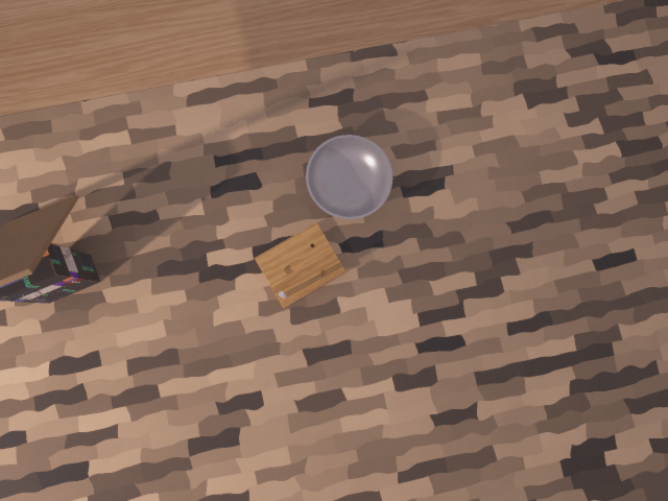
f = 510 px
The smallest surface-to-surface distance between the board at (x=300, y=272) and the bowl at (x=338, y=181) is 2.1 cm.
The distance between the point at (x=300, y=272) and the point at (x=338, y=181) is 13.2 cm.
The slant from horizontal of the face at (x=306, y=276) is 0 degrees.
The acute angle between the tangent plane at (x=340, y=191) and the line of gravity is 90 degrees.
